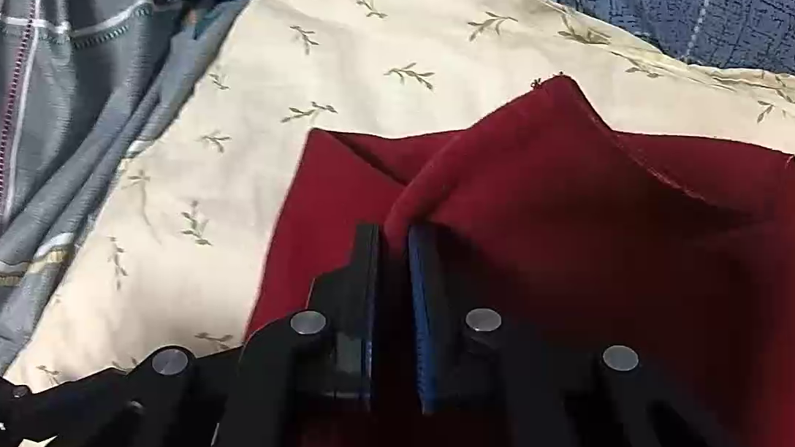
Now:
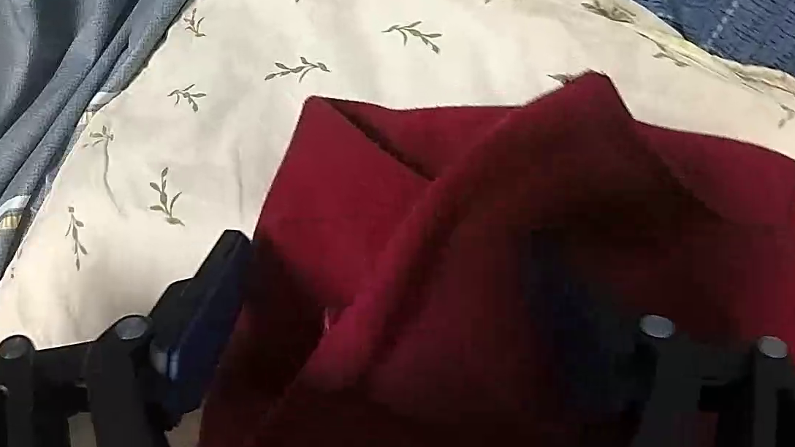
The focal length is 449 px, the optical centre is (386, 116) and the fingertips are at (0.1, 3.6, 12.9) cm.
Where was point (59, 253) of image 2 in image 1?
[102, 277]
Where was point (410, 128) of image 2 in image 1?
[403, 153]
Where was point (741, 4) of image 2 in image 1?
[708, 11]
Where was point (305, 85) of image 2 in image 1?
[315, 125]
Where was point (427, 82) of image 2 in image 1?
[423, 116]
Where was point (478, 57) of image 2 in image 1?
[467, 90]
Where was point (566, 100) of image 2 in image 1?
[530, 102]
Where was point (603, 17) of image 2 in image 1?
[578, 42]
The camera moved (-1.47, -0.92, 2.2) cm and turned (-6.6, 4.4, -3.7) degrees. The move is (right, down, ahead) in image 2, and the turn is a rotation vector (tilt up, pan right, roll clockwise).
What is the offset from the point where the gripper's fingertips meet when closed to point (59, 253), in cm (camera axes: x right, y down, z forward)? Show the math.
Match in image 1: (102, 277)
Lens distortion: large, but it has little effect on this depth
Corrected for the turn = (102, 277) rotated by (6.6, -4.4, 3.7) degrees = (53, 208)
Disparity in y = 208 − 253 = -45 px
Pixels from centre = 208 − 116 = 92 px
Depth = (focal length × move down − pixels from centre × move ahead) ÷ disparity = (449 × (-0.92) − 92 × 2.2) ÷ (-45) = (-413.08 − 202.4) ÷ (-45) = -615.48 ÷ (-45) = 13.7 cm
Right of the camera ≈ -13.0 cm
Down from the camera ≈ 5.4 cm
From the fingertips = (right, down, depth) − fingertips = (-13.0, 5.4, 13.7) − (0.1, 3.6, 12.9) = (-13.1, 1.8, 0.8) cm
Between the fingers? no
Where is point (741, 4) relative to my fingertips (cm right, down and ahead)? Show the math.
Match in image 1: (708, 11)
Lens distortion: too large to triangulate
Depth by eye ≈ 14.1 cm
Right of the camera ≈ 14.9 cm
Down from the camera ≈ -4.7 cm
From the fingertips = (right, down, depth) − fingertips = (14.9, -4.7, 14.1) − (0.1, 3.6, 12.9) = (14.8, -8.3, 1.2) cm
Between the fingers? no
